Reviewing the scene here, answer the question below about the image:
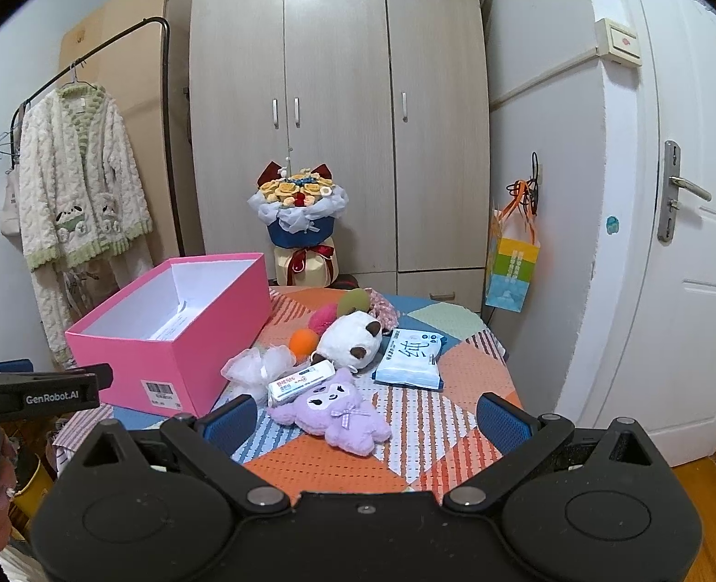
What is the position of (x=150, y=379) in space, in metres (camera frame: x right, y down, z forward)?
(-0.231, 0.093, 0.320)

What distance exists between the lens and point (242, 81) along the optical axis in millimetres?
960

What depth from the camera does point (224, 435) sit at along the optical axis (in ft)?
0.31

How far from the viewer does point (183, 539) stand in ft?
0.12

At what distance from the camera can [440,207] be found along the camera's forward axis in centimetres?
116.4

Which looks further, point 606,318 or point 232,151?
point 232,151

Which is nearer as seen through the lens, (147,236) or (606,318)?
(606,318)

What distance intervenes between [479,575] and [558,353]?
0.82m

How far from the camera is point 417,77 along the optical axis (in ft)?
3.25

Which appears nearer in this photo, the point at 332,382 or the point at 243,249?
the point at 332,382

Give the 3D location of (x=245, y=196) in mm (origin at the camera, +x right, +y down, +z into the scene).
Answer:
(-391, -334, 1115)

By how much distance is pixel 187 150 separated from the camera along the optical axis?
1241mm

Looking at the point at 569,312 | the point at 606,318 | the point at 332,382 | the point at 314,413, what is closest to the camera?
the point at 314,413

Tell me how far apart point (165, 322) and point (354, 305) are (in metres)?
0.36

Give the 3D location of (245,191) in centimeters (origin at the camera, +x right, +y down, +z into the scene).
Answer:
(-39.0, -34.9, 110.9)

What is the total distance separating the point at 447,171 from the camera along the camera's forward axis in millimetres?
1118

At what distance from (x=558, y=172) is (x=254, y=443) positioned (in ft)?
2.70

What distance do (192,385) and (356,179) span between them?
3.075 ft

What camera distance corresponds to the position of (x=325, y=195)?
90.1 cm

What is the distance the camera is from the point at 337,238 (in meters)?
1.19

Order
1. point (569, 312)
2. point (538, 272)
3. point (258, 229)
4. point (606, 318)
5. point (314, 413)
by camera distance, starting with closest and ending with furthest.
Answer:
1. point (314, 413)
2. point (606, 318)
3. point (569, 312)
4. point (538, 272)
5. point (258, 229)

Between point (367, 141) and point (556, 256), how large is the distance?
0.70 m

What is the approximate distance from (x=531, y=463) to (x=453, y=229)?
3.957ft
